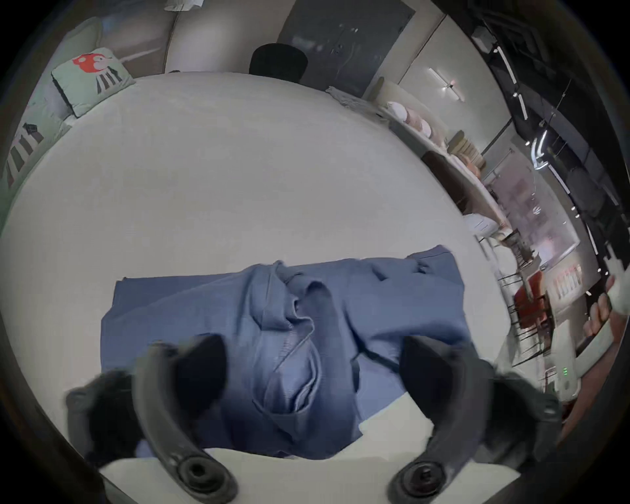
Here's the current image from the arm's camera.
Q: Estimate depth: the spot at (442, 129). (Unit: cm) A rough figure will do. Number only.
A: 245
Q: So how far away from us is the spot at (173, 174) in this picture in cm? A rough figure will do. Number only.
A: 18
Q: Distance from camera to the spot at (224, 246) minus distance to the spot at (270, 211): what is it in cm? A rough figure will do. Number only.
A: -4
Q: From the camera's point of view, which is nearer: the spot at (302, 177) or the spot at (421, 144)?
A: spot at (302, 177)
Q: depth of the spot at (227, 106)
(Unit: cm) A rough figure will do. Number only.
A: 33
